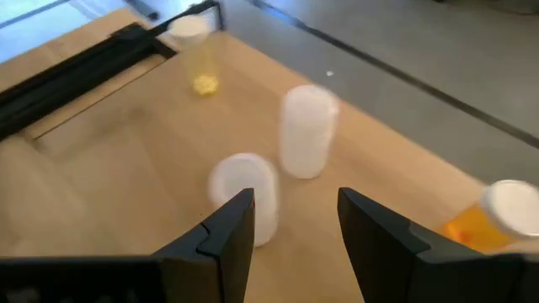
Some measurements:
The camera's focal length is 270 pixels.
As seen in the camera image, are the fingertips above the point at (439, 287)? Yes.
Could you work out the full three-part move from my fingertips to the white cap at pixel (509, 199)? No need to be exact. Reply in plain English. To land the fingertips on the white cap at pixel (509, 199), translate the gripper 94 millimetres right, 6 millimetres down and 9 millimetres forward.
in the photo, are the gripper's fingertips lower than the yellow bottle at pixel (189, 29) Yes.
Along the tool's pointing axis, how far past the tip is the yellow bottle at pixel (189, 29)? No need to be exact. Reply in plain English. Ignoring sideways offset, the yellow bottle at pixel (189, 29) is ahead of the fingertips along the gripper's axis by 113 millimetres.
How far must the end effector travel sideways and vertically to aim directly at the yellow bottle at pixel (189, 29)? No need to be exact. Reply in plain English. The alignment correction needed for the yellow bottle at pixel (189, 29) in the gripper frame is 70 millimetres left and 69 millimetres up.
